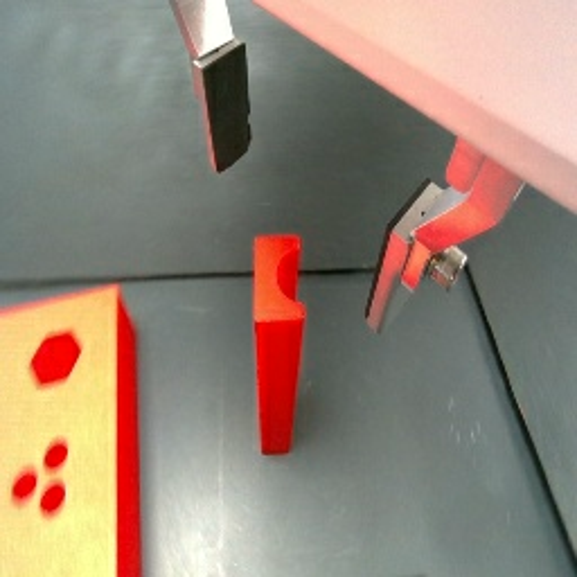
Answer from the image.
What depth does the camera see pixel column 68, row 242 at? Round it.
About 13 inches.

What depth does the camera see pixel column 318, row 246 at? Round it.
About 14 inches.

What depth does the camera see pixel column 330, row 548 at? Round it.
About 10 inches.

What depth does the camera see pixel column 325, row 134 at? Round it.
About 13 inches.

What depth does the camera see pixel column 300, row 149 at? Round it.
About 13 inches.

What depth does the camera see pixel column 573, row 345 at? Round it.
About 11 inches.

